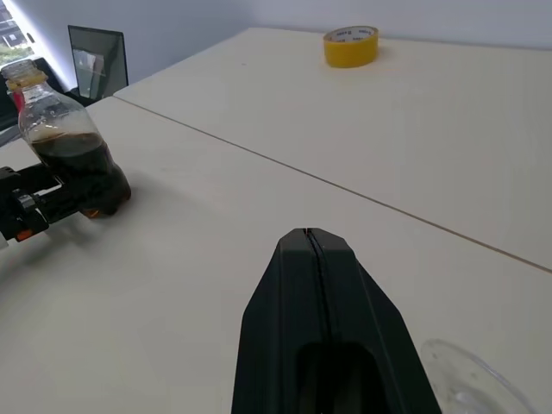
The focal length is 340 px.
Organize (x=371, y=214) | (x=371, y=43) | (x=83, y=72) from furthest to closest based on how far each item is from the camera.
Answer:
1. (x=83, y=72)
2. (x=371, y=43)
3. (x=371, y=214)

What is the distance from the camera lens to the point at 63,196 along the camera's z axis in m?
0.324

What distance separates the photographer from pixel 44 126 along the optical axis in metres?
0.309

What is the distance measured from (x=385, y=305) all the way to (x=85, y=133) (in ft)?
1.143

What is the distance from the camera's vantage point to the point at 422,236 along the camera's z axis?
26.9 centimetres

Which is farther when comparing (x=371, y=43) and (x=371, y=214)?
(x=371, y=43)

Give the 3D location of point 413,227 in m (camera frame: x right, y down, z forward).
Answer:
(0.116, 0.017, 0.279)

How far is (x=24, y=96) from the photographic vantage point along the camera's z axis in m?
0.307

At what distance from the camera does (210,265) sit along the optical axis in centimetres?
28.5

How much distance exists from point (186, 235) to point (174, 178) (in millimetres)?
104

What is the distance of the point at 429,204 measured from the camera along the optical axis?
29.5 centimetres

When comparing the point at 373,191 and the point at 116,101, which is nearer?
the point at 373,191

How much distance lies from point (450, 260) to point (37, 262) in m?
0.368

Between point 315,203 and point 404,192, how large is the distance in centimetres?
8.3

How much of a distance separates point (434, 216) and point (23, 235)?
1.207 ft

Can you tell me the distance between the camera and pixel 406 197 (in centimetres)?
30.6

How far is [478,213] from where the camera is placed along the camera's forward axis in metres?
0.278

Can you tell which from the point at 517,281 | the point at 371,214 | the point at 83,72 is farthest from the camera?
the point at 83,72

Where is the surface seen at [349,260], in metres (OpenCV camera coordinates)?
(0.017, 0.012, 0.074)

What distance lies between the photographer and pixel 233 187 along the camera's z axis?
1.187 ft

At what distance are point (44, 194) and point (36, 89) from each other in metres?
0.098

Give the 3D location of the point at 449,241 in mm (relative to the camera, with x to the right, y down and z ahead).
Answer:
(138, 27, 262)

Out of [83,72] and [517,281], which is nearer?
[517,281]
